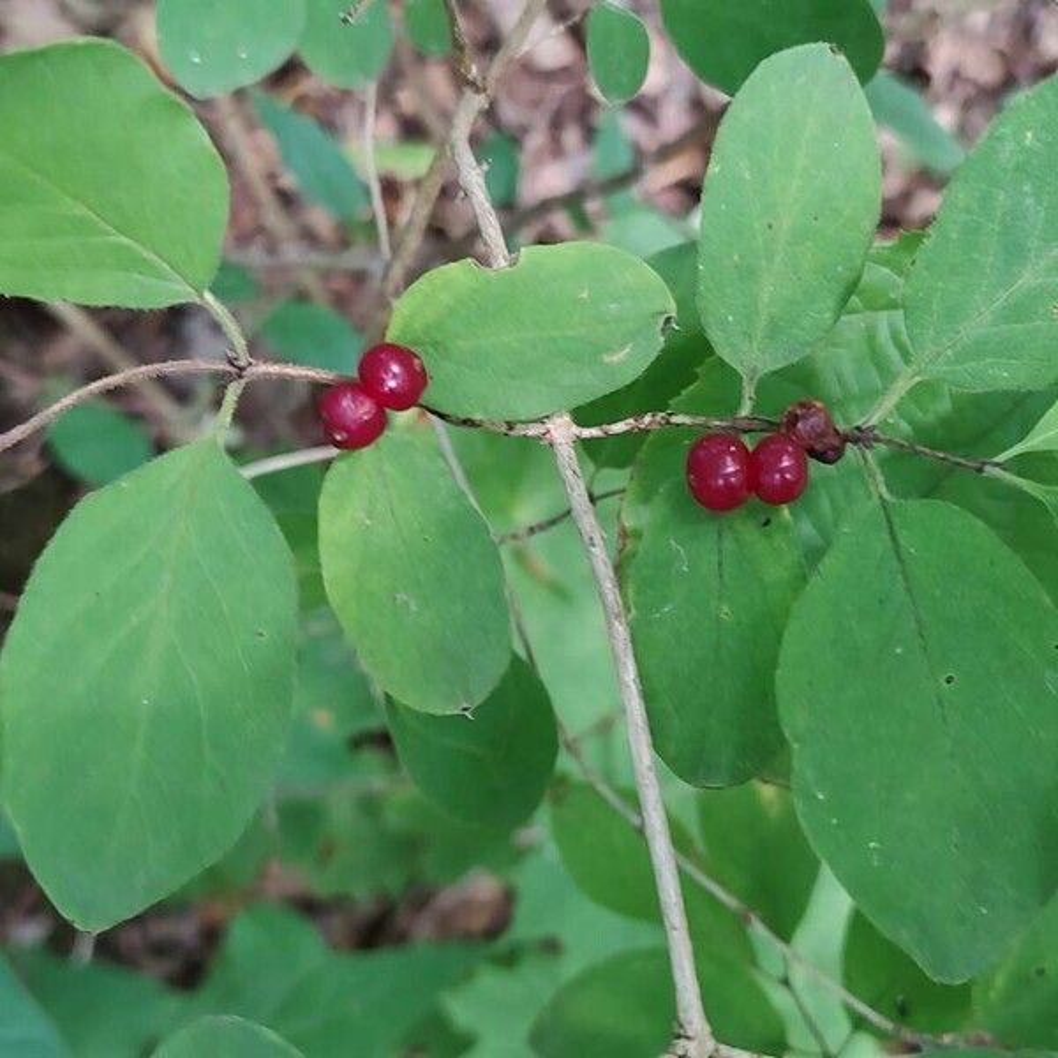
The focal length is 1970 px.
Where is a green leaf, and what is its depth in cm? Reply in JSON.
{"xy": [787, 210], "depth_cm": 19.8}
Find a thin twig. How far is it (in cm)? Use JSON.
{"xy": [750, 912], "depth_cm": 26.8}
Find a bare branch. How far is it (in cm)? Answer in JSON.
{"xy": [639, 748], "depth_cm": 20.9}
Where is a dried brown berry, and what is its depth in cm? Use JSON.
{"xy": [813, 431], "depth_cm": 20.5}
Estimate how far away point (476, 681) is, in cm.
20.4
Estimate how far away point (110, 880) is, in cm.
20.0
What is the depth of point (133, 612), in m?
0.20
